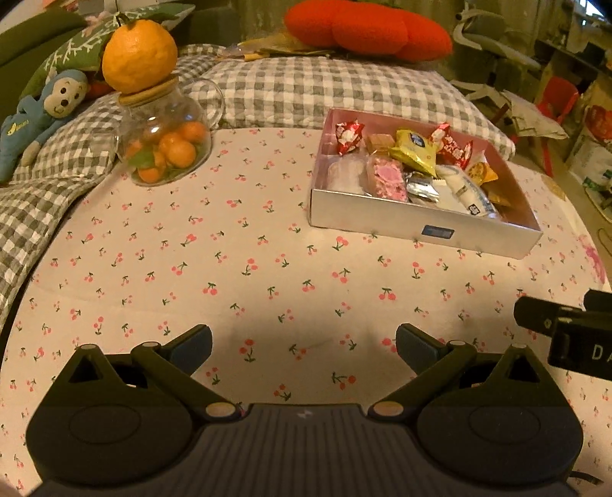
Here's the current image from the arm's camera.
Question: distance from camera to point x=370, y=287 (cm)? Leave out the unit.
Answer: 24.0

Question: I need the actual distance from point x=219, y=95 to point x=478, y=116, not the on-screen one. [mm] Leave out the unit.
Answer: 439

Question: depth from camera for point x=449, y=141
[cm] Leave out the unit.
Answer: 33.4

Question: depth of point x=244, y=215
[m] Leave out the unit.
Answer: 0.297

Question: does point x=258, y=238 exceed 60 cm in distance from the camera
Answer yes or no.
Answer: no

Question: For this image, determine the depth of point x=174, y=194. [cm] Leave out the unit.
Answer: 32.2

